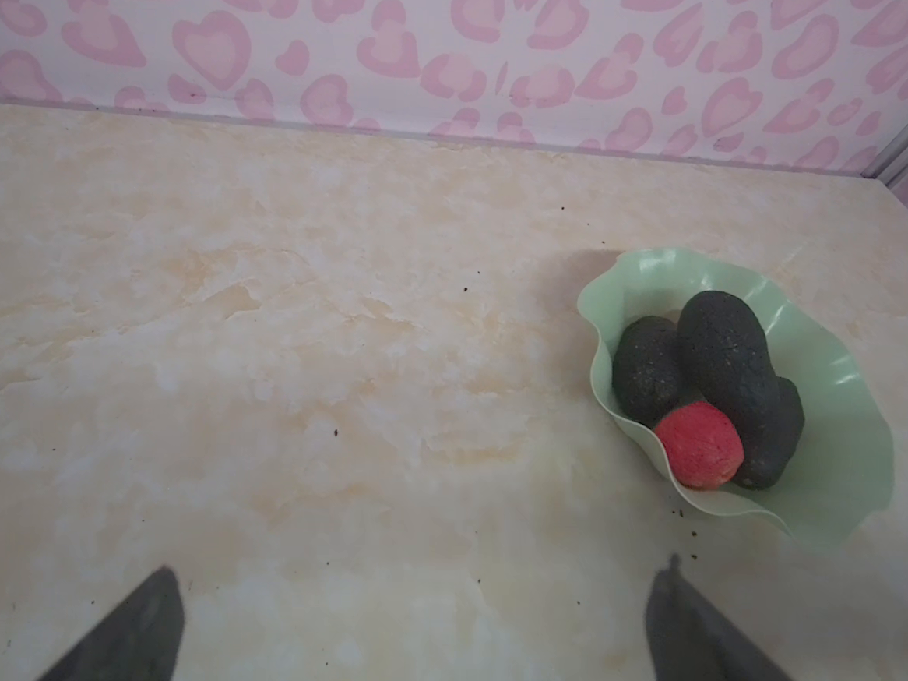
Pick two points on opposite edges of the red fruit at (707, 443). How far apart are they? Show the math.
Actual size ≈ 4.7 cm
Edge pixels: (669, 462), (734, 430)
Size in the image = √((734 − 669)² + (462 − 430)²) = 72 px
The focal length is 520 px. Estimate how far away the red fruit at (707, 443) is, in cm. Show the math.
Depth = focal length × actual size ÷ size in the image = 520 × 4.7 ÷ 72 = 33.9 cm
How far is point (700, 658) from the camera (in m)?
0.077
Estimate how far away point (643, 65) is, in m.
0.600
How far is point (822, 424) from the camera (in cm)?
39.8
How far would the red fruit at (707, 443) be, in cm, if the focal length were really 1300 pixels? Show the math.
Depth = focal length × actual size ÷ size in the image = 1300 × 4.7 ÷ 72 = 84.9 cm
